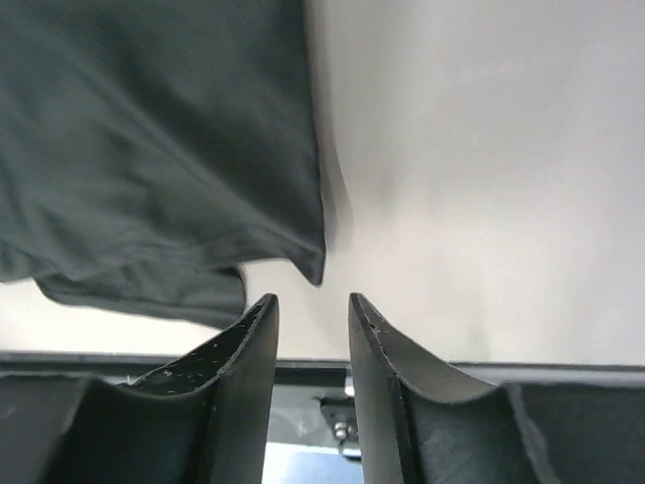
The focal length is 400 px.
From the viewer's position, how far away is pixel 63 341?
330 mm

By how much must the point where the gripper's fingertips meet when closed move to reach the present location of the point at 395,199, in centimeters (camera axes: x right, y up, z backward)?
(3.5, 4.0, -2.0)

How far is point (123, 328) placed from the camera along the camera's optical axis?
0.295m

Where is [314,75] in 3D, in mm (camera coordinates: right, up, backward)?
(-3, 59, -137)

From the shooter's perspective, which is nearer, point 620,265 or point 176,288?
point 620,265

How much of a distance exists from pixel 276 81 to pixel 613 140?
0.386 ft

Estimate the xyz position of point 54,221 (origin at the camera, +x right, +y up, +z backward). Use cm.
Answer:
(-11.6, 1.0, -17.0)

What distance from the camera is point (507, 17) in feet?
0.378

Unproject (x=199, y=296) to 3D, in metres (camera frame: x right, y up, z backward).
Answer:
(-0.075, -0.031, -0.239)

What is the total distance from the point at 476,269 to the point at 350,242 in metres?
0.062

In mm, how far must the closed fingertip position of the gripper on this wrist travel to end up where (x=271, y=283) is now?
80

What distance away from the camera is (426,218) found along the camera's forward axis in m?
0.173

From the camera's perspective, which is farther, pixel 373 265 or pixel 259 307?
pixel 373 265

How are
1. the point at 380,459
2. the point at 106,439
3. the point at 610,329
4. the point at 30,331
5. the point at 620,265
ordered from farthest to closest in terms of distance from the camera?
the point at 30,331 → the point at 610,329 → the point at 620,265 → the point at 380,459 → the point at 106,439

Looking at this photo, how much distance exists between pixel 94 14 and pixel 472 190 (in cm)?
14.2

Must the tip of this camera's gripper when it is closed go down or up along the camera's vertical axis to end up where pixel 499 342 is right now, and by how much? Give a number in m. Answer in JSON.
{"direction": "down", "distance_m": 0.036}

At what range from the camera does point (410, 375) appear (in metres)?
0.075

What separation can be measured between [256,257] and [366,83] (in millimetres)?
106

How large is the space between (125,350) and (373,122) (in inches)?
11.17

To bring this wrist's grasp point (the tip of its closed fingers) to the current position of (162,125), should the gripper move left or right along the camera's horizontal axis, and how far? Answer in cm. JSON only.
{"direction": "left", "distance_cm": 5.0}

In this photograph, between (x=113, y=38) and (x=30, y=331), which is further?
(x=30, y=331)

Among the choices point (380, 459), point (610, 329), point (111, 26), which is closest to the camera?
point (380, 459)

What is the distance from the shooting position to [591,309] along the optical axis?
0.197m

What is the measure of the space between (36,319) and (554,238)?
361 millimetres

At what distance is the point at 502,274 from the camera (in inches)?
7.48

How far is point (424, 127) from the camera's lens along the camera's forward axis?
0.471 feet

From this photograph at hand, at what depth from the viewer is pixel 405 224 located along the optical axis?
0.582 feet
